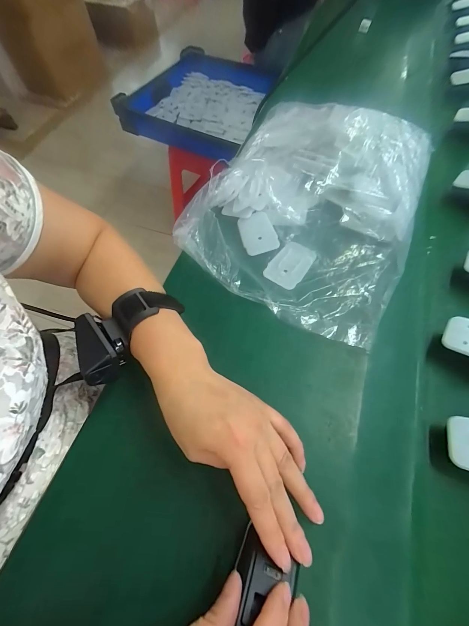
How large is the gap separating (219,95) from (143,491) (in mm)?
1166

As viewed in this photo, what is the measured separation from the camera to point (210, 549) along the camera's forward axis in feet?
0.719

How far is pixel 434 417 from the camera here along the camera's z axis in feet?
0.884

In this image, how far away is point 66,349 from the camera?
1.120 ft

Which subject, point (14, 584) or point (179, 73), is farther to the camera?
point (179, 73)

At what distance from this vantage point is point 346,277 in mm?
323

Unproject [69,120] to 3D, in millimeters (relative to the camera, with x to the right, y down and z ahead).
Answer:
(-1036, -1210, 1704)

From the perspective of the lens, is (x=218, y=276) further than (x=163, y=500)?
Yes

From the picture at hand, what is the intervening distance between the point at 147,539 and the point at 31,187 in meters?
0.296

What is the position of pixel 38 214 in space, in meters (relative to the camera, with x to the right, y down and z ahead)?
(-0.149, -0.075, 0.206)

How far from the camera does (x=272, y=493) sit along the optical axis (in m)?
0.189

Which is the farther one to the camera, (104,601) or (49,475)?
(49,475)

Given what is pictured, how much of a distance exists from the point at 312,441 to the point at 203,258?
228 millimetres

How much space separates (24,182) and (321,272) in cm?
29.6

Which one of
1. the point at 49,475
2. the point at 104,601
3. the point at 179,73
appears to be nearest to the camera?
the point at 104,601

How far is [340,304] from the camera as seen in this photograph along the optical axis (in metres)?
0.310

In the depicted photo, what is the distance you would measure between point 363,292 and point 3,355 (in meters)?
0.318

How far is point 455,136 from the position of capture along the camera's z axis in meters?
0.445

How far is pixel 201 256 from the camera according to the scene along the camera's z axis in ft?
1.077

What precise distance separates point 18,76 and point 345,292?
220.6 cm

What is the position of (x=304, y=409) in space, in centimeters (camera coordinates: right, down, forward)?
(6.9, 9.5, 26.7)

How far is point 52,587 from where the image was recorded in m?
0.214

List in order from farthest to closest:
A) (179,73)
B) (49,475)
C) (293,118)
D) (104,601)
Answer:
(179,73)
(293,118)
(49,475)
(104,601)
